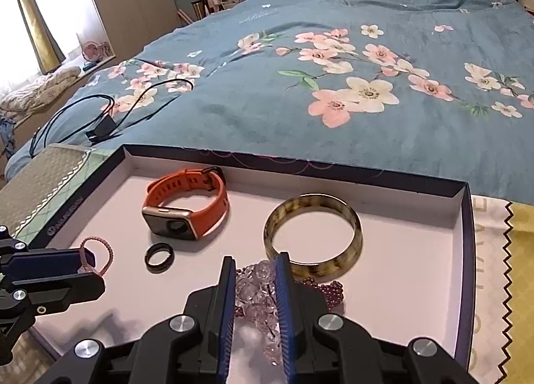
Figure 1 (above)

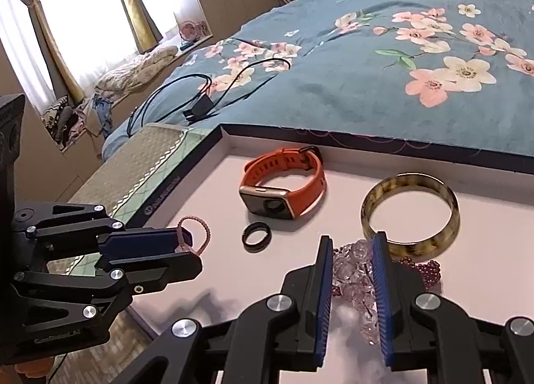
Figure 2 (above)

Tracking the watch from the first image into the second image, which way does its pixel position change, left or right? right
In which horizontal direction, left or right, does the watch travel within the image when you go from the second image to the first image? left
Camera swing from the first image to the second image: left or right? left
